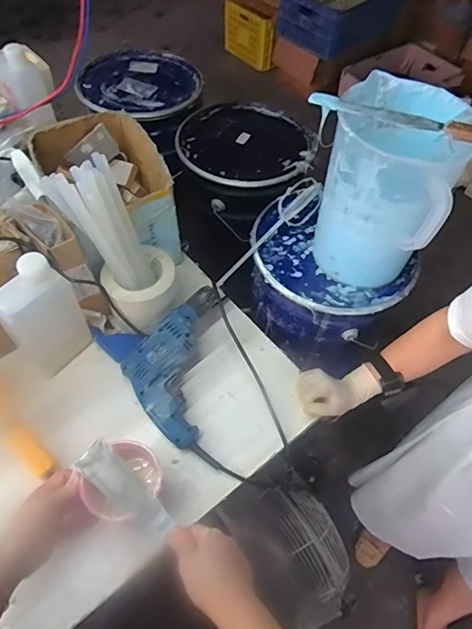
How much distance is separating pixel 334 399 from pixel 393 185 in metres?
0.323

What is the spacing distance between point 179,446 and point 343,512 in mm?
901

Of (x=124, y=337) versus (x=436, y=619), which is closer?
(x=124, y=337)

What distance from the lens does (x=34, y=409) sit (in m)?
0.703

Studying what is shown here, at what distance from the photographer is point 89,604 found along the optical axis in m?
0.554

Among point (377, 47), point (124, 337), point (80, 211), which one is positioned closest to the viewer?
point (80, 211)

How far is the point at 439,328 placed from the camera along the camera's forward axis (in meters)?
0.688

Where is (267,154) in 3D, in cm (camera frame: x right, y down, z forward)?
(6.6, -33.8, 93.4)

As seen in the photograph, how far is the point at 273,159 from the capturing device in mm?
928

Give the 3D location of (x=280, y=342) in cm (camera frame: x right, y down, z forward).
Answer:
(8.6, 5.3, 84.8)

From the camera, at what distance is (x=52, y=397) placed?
0.715 metres

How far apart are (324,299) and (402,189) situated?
0.732ft

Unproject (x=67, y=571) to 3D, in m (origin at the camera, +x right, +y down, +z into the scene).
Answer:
(-0.220, 0.335, 0.576)

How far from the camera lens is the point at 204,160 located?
0.931m

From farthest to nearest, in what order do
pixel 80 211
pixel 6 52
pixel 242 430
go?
pixel 6 52 → pixel 242 430 → pixel 80 211

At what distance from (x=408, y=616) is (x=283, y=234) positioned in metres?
1.132

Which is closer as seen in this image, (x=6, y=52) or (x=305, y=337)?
(x=305, y=337)

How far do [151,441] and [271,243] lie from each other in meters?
0.397

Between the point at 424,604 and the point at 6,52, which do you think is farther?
the point at 424,604

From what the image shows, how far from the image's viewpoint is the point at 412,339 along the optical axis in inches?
27.95

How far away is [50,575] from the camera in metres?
0.575

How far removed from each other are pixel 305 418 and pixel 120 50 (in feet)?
3.283

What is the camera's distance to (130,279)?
2.524 feet
